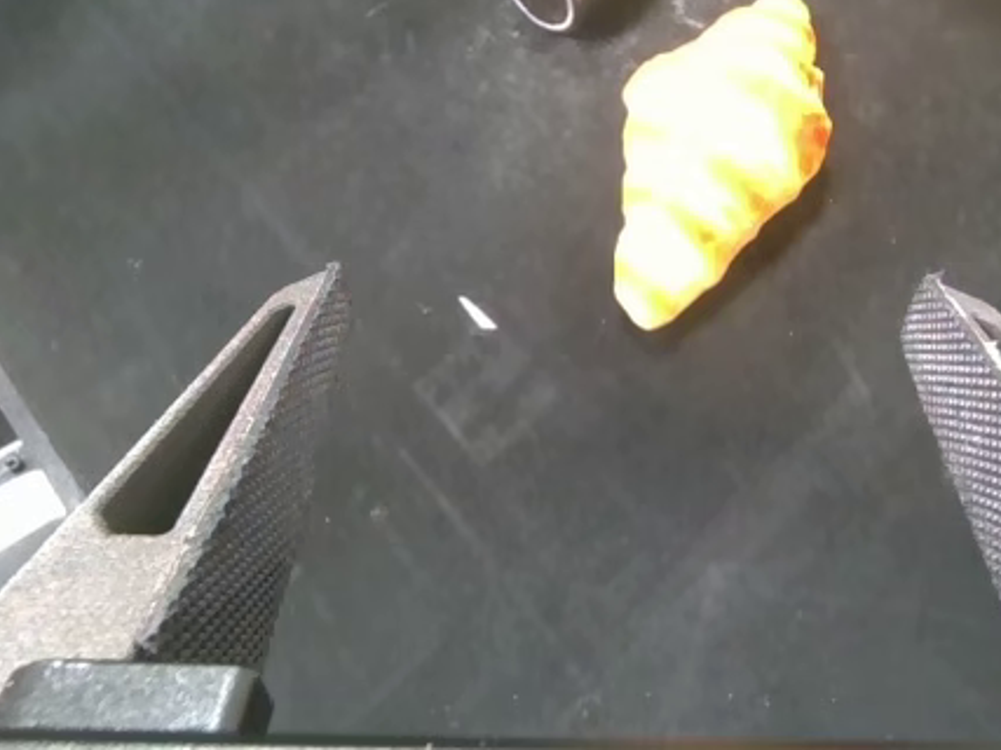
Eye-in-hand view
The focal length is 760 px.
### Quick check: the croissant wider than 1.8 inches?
Yep

